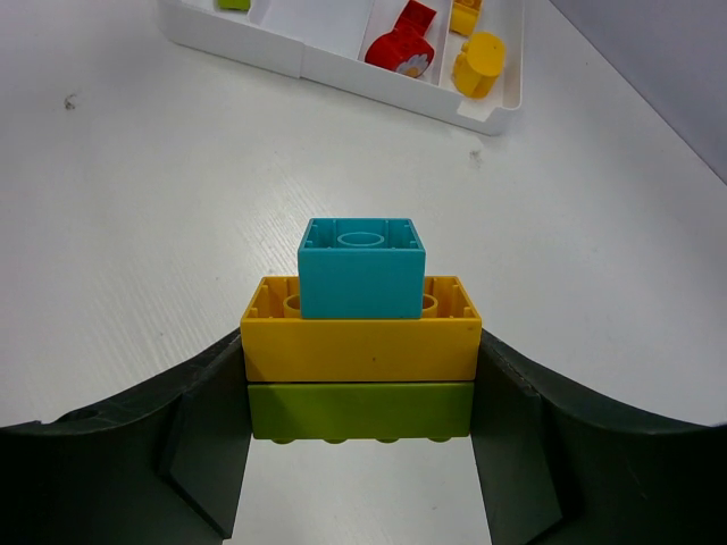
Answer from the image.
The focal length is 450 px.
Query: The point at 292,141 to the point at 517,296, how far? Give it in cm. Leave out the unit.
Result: 23.5
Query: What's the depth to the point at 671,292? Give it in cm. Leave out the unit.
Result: 41.1
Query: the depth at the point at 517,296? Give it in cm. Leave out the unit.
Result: 37.4
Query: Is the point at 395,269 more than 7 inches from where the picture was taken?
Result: no
